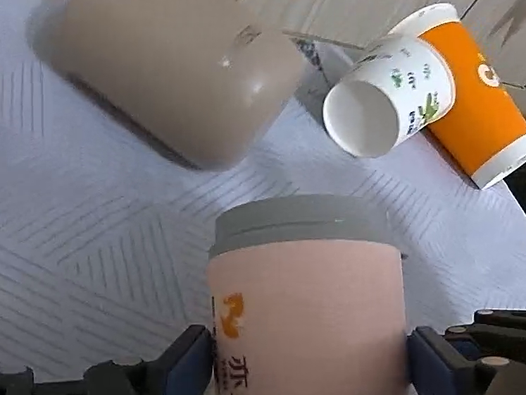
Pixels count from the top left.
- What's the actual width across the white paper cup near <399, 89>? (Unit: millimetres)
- 58 millimetres.
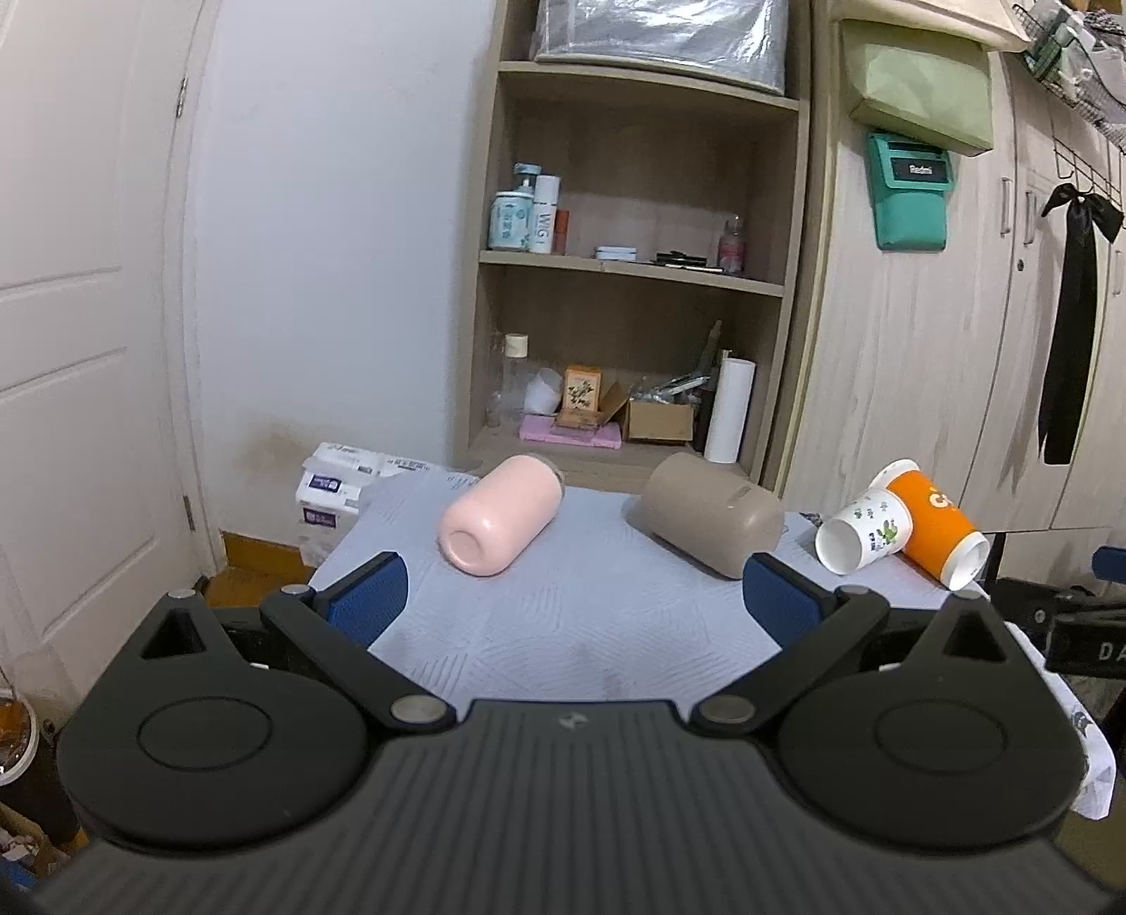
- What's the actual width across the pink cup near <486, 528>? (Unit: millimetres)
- 58 millimetres.
